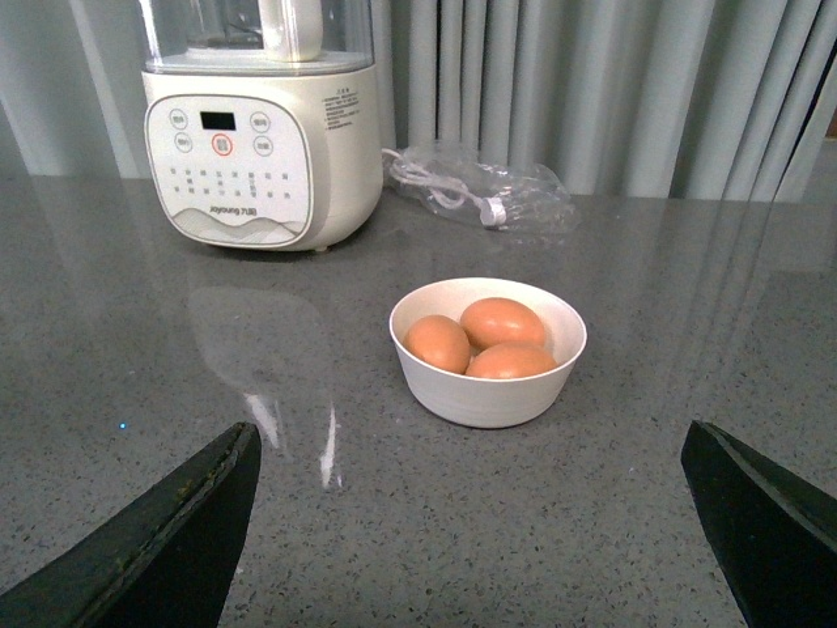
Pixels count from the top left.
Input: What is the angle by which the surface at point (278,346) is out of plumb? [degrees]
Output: 90 degrees
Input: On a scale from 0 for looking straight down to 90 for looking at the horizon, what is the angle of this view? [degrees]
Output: 60 degrees
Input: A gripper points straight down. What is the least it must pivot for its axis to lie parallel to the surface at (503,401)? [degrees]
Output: 15 degrees
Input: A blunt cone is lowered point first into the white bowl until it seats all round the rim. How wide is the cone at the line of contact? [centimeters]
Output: 11 centimetres
